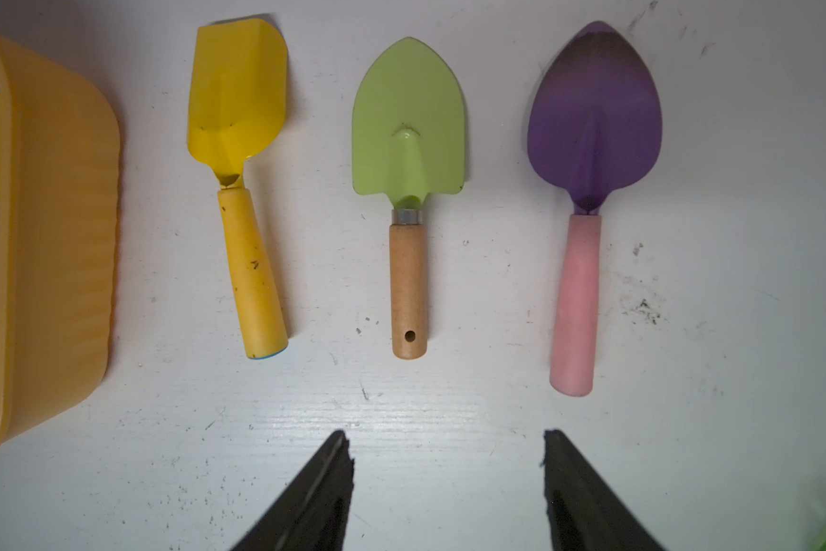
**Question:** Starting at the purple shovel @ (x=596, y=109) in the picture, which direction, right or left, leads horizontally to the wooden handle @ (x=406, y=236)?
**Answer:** Left

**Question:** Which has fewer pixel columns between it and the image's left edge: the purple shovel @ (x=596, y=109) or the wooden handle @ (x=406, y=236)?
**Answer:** The wooden handle

